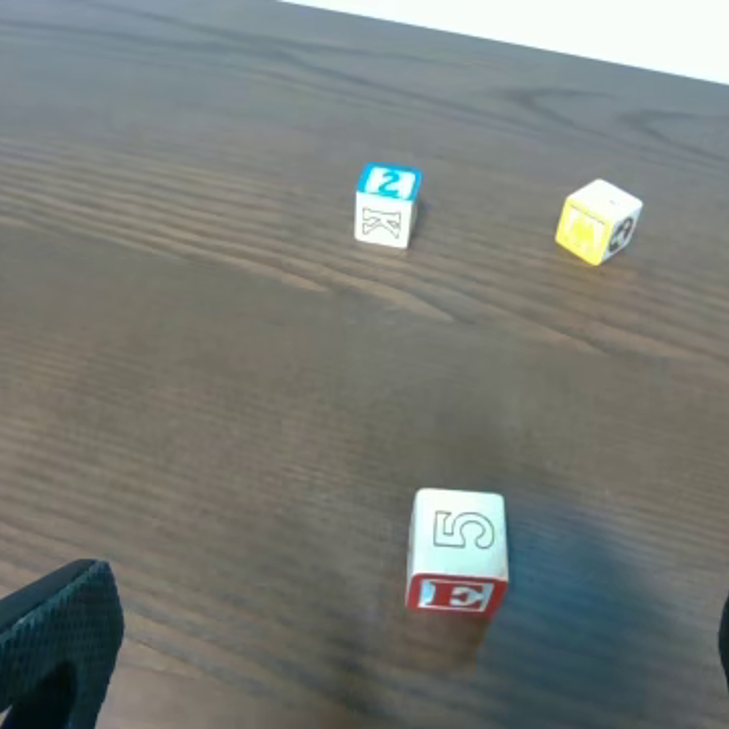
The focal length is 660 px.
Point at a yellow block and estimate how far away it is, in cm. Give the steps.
Location: (584, 231)
Opposite edges: (561, 219), (604, 246)
Size in the image = √((604 − 561)² + (246 − 219)²) = 51 px
Physical size ≈ 2.7 cm
Distance from the camera = focal length × physical size / size in the image = 660 × 2.7 / 51 = 34.9 cm
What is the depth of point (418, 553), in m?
0.203
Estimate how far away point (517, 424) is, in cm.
27.9
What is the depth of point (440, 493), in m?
0.217
